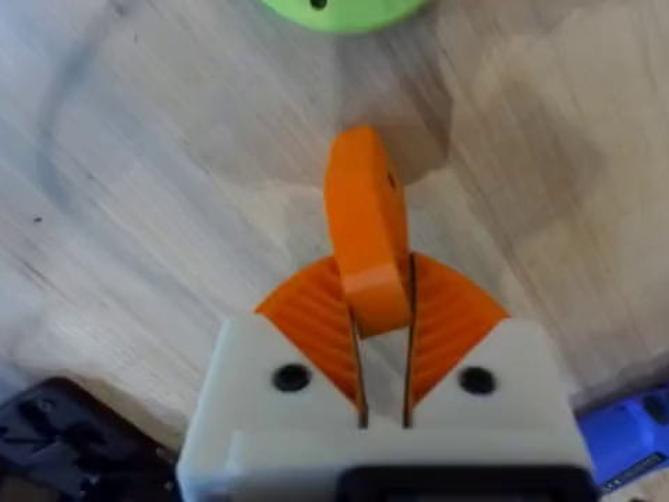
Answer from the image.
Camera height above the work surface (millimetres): 217
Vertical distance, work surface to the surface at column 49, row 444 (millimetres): 17
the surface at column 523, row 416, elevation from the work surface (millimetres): 150
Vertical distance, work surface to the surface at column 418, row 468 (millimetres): 164
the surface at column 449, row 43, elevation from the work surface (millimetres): 0
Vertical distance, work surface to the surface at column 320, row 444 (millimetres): 156
